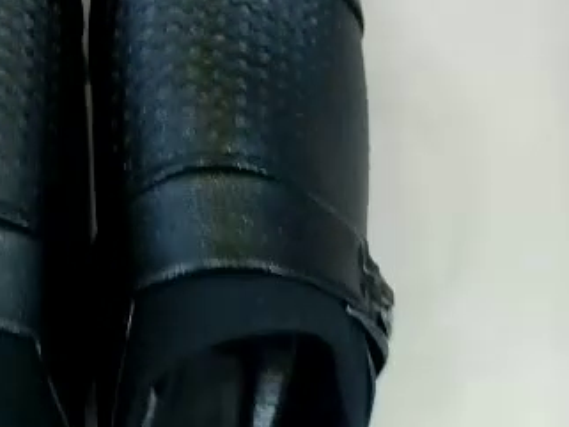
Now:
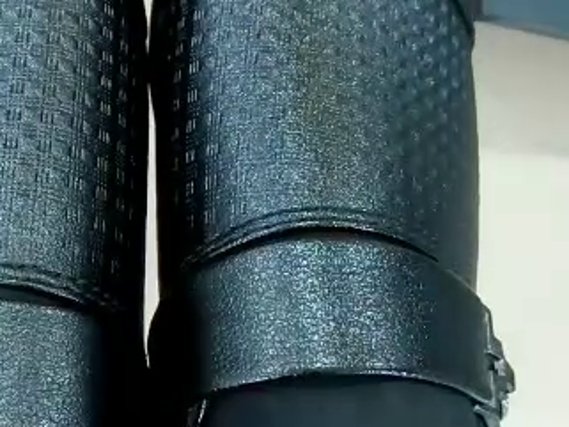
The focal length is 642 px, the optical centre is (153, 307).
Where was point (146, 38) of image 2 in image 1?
moved
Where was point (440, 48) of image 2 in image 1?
moved
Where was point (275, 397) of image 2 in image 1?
moved
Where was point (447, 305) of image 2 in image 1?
on the gripper
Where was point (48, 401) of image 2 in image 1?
moved
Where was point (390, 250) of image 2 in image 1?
moved
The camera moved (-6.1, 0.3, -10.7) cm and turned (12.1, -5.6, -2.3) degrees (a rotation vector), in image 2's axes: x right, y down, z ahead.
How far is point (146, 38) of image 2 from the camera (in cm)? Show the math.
Same point in image 1: it moved, so can't triangulate
Depth by eye ≈ 13.7 cm
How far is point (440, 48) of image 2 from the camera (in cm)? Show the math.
Same point in image 1: it moved, so can't triangulate
Depth by eye ≈ 11.6 cm
